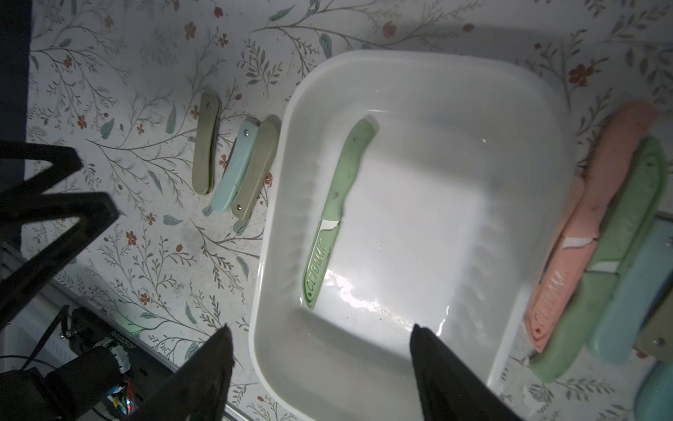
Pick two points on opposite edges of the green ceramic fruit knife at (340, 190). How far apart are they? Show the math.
True span ≈ 16.5 cm
Endpoints: (303, 296), (366, 120)
Span in the image = √((366 − 303)² + (296 − 120)²) = 187 px
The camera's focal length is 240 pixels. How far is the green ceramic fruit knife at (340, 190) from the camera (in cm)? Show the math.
Distance = focal length × true span / span in the image = 240 × 16.5 / 187 = 21.2 cm
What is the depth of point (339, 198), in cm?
21.0
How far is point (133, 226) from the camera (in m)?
0.306
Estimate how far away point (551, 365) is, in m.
0.175
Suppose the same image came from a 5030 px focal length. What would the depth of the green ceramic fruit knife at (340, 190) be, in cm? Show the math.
Distance = focal length × true span / span in the image = 5030 × 16.5 / 187 = 443.8 cm
